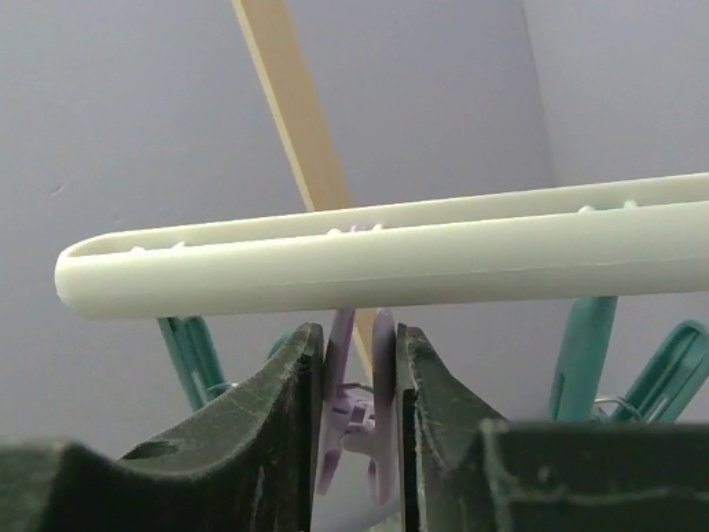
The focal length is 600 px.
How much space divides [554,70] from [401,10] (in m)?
0.163

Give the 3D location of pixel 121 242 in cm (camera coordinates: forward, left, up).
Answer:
(15.6, 5.9, 0.6)

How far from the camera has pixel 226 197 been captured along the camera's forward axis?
0.543 metres

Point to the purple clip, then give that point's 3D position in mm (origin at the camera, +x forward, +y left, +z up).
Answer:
(351, 437), at (144, 1, -41)

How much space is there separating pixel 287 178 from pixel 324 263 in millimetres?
431

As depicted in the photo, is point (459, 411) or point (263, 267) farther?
point (263, 267)

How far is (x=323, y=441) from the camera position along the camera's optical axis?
0.141 meters

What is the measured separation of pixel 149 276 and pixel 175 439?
7.6 cm

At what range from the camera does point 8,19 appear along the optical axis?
1.526 feet

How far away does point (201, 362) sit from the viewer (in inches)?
6.20

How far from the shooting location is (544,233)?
11.8 centimetres

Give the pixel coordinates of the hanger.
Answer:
(509, 248)

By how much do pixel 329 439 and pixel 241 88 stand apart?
17.14 inches

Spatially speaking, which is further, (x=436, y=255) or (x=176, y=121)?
(x=176, y=121)

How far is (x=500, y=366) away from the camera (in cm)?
69.3

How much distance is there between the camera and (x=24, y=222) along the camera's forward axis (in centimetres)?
50.3

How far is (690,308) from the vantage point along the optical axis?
51.8 centimetres

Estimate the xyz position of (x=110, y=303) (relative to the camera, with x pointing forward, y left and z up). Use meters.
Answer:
(0.152, 0.061, -0.009)

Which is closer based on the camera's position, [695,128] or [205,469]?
[205,469]
